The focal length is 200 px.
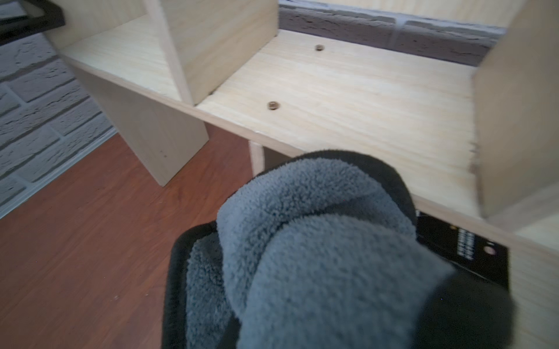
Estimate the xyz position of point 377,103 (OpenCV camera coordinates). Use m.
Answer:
(0.076, -0.047, 0.141)

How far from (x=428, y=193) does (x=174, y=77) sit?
0.166 metres

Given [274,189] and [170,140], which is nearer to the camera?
[274,189]

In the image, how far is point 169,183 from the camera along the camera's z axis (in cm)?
41.1

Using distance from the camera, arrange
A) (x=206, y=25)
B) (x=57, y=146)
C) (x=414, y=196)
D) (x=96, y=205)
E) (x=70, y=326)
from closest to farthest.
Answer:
(x=414, y=196) → (x=206, y=25) → (x=70, y=326) → (x=96, y=205) → (x=57, y=146)

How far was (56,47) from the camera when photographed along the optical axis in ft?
0.692

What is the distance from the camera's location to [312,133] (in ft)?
0.418

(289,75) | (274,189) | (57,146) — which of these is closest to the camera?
(274,189)

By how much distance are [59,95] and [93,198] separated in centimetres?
32.0

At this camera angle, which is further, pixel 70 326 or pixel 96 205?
pixel 96 205

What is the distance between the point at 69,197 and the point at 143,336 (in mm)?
316

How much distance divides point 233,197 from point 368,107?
11.7 centimetres

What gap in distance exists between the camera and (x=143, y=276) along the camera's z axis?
313mm

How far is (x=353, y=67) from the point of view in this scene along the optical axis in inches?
6.63

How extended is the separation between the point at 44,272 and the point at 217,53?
440 mm

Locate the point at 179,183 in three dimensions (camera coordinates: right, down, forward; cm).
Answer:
(-19.3, 2.2, 41.0)

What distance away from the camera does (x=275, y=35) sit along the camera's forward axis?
0.206m

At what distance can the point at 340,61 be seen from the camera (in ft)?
0.574

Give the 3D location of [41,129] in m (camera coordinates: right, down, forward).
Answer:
(-0.578, -0.100, 0.489)

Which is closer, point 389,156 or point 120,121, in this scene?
point 389,156

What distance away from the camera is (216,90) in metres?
0.157

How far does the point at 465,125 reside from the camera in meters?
0.124

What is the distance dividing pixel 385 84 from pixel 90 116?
757 millimetres
